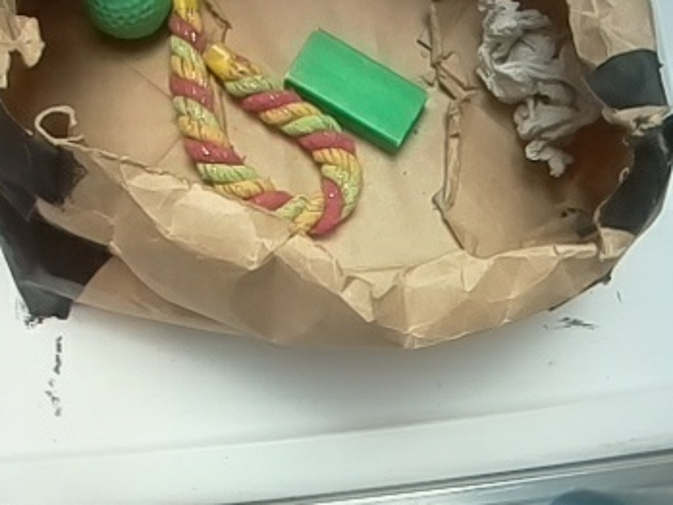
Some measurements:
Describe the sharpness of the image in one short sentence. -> The image is slightly soft, but the main objects are clear enough to make out.
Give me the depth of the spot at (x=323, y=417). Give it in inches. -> About 11.6 inches
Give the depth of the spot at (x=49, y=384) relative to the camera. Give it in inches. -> About 11.4 inches
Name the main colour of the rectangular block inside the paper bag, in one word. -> Green
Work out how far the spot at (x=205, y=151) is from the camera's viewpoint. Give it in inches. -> About 11.0 inches
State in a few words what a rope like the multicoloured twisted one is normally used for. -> Tying or pulling things
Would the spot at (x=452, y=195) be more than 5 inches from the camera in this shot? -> Yes
